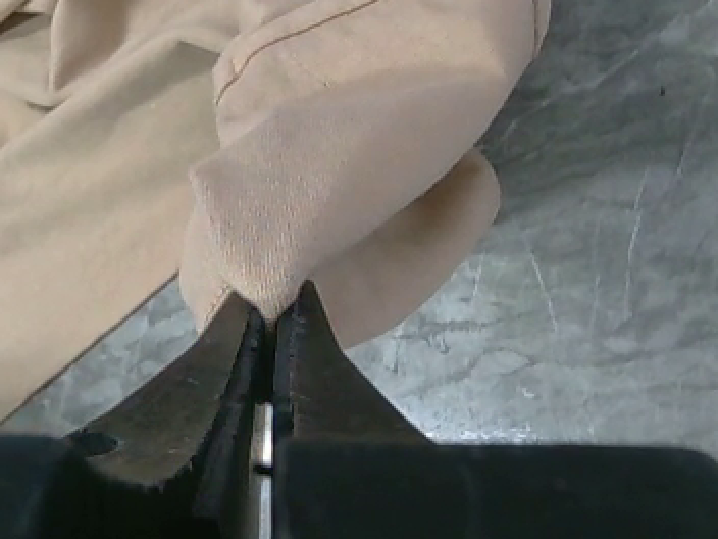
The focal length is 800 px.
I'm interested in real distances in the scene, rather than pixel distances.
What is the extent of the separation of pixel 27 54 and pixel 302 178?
0.248m

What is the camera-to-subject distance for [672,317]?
0.265 meters

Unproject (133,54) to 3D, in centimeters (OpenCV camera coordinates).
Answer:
(-9.4, -8.9, 32.2)

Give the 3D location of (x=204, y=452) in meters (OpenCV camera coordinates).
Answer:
(-0.014, 0.017, 0.074)

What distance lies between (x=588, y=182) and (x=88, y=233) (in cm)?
22.2

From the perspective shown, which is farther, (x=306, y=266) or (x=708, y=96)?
(x=708, y=96)

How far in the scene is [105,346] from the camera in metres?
0.364

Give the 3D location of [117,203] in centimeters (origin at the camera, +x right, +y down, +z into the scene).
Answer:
(-11.0, -3.0, 35.6)

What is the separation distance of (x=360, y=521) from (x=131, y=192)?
338 millimetres

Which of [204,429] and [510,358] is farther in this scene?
[510,358]

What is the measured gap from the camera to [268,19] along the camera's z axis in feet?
0.692

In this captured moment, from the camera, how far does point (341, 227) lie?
15.8cm

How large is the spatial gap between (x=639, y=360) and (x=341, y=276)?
0.134 m

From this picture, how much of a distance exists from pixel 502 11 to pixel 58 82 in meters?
0.204

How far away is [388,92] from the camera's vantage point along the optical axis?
7.01 inches

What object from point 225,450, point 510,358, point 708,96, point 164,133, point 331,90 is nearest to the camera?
point 225,450

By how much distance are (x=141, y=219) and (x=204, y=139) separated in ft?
0.160

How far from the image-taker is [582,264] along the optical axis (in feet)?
0.904

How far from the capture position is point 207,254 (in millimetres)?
148

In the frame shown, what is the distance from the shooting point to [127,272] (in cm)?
35.6

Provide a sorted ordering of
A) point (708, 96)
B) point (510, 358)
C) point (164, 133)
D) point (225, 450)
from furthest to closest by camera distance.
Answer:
1. point (164, 133)
2. point (510, 358)
3. point (708, 96)
4. point (225, 450)

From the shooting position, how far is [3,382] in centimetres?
39.3
